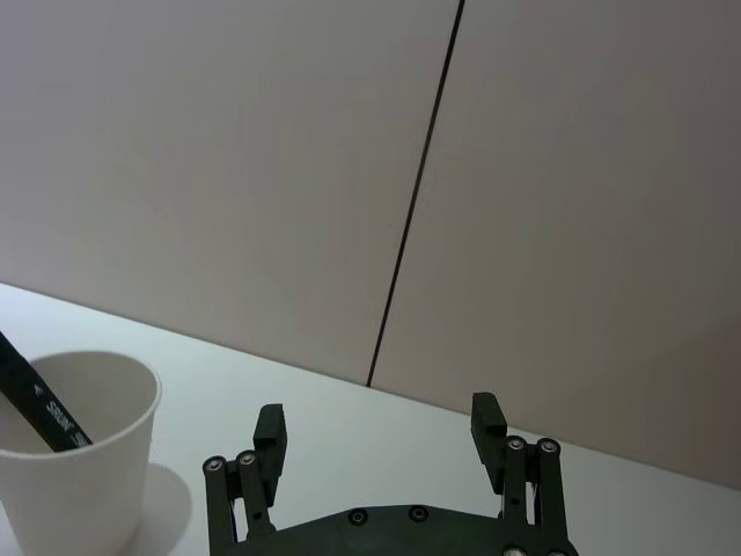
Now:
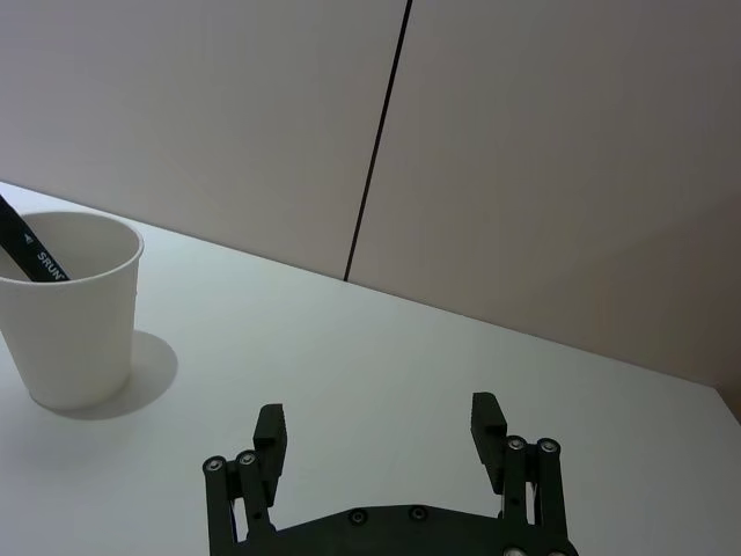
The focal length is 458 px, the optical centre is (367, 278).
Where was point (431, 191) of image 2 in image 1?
[458, 297]
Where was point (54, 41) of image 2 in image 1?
[78, 158]
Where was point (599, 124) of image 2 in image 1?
[633, 231]
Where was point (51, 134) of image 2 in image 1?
[69, 244]
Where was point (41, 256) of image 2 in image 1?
[50, 406]
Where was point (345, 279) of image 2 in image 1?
[368, 385]
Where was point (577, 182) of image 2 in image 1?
[613, 287]
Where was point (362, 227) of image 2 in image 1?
[386, 333]
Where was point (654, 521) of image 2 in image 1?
out of view
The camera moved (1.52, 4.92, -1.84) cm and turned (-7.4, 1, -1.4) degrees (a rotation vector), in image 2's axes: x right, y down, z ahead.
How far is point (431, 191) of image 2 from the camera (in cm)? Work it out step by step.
In image 1: (458, 297)
Lens distortion: small
Corrected for the turn = (458, 297) rotated by (7.4, -1, 1.4) degrees = (450, 240)
Parallax in y = 240 − 191 = 49 px
Pixels from centre = 240 − 278 = -38 px
Depth = (focal length × move down − pixels from centre × move ahead) ÷ parallax = (458 × 4.92 − (-38) × (-1.84)) ÷ 49 = (2253.36 − 69.92) ÷ 49 = 2183.44 ÷ 49 = 44.6 cm
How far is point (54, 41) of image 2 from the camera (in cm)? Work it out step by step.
In image 1: (78, 158)
Lens distortion: small
Corrected for the turn = (78, 158) rotated by (7.4, -1, 1.4) degrees = (57, 83)
Parallax in y = 83 − 41 = 42 px
Pixels from centre = 83 − 278 = -195 px
Depth = (focal length × move down − pixels from centre × move ahead) ÷ parallax = (458 × 4.92 − (-195) × (-1.84)) ÷ 42 = (2253.36 − 358.8) ÷ 42 = 1894.56 ÷ 42 = 45.1 cm
